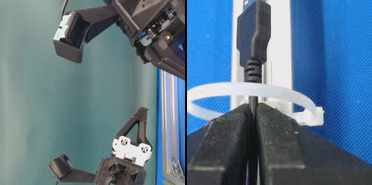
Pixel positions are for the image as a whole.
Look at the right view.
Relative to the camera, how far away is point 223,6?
0.819 feet

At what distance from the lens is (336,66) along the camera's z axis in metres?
0.236

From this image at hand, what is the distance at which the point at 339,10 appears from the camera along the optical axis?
0.251 metres

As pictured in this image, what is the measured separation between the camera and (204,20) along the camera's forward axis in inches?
9.68

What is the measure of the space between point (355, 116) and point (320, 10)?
2.65 inches

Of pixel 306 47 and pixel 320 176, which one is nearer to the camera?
pixel 320 176

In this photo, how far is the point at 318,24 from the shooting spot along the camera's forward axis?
0.246 m

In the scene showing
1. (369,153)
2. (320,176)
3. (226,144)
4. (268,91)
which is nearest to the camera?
(320,176)

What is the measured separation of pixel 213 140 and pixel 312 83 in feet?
0.435

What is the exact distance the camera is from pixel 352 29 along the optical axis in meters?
0.245

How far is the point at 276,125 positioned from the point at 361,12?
0.149m

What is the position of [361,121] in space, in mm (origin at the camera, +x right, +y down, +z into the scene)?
(42, 15, 223)

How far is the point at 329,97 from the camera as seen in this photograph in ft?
0.747

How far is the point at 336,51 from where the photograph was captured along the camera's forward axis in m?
0.239

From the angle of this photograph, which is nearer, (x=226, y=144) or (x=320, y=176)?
(x=320, y=176)

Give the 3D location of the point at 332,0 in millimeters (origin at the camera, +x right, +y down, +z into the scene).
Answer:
(31, -54, 253)

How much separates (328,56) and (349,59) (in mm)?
11

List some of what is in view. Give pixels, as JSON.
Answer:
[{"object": "wire", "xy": [253, 45]}]
